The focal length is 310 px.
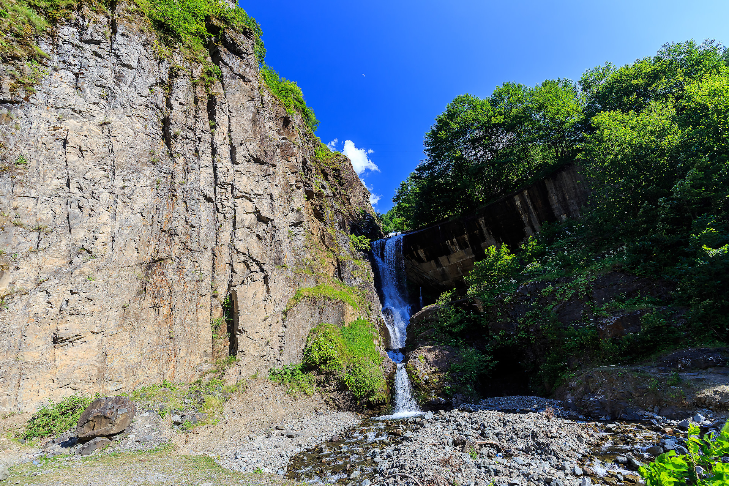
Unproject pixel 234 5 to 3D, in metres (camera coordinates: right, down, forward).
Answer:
(-8.47, -15.39, 20.44)

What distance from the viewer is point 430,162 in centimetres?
2922

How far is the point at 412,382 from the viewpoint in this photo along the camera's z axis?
14.9 m

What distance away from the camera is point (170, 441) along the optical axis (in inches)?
352

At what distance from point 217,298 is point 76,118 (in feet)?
26.8

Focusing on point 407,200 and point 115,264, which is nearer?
point 115,264

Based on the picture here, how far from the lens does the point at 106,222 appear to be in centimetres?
1106

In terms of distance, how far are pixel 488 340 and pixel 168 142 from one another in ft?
59.0

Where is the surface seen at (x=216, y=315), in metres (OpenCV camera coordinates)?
(-6.22, 3.04, 13.25)

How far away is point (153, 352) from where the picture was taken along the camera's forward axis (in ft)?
36.3

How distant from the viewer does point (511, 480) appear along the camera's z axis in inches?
258

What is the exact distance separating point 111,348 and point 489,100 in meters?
30.7

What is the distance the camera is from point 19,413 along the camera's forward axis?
8.32 metres

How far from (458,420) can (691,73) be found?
1091 inches

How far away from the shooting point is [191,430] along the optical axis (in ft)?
32.1

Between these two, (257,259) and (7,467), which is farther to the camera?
(257,259)

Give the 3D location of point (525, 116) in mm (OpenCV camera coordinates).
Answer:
(13078, -10299, 25609)

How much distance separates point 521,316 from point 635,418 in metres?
6.66

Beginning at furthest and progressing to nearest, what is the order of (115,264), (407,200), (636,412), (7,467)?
(407,200), (115,264), (636,412), (7,467)

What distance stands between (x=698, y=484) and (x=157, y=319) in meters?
13.6

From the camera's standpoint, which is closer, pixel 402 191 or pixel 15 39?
pixel 15 39

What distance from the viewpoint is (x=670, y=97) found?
18.1 metres

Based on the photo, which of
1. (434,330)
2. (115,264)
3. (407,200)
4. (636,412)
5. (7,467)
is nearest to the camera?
(7,467)
